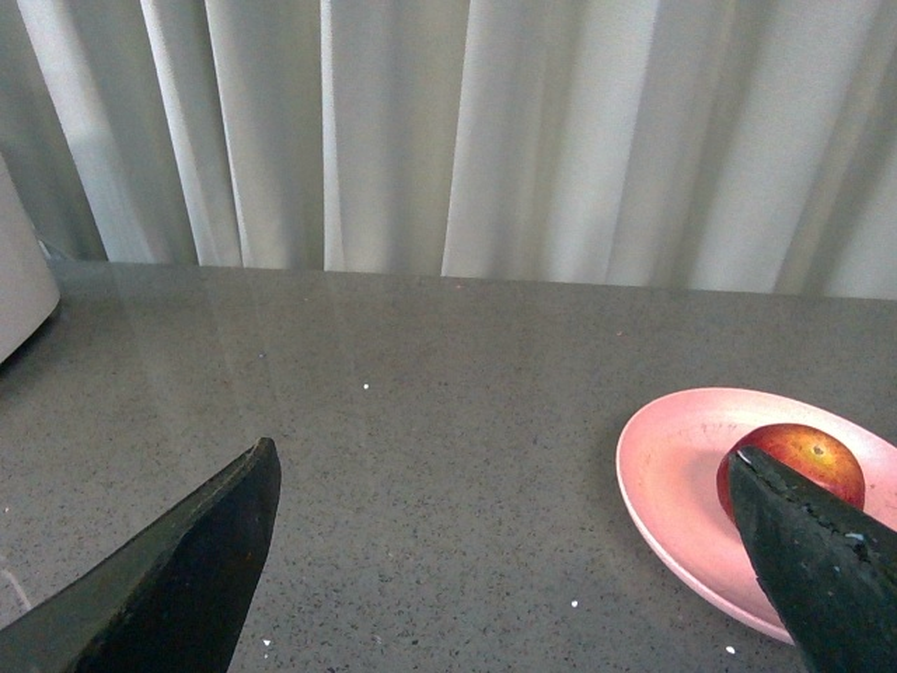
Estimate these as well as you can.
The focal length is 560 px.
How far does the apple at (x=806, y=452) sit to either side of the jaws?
Right by 8.4 inches.

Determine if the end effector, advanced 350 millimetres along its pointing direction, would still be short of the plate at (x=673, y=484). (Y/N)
N.

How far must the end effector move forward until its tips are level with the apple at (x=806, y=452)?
7.3 inches.

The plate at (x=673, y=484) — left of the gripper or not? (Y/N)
N.

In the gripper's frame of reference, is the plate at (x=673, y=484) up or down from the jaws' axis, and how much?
Down by 9.0 inches.

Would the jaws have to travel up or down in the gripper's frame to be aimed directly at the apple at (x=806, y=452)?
Down.

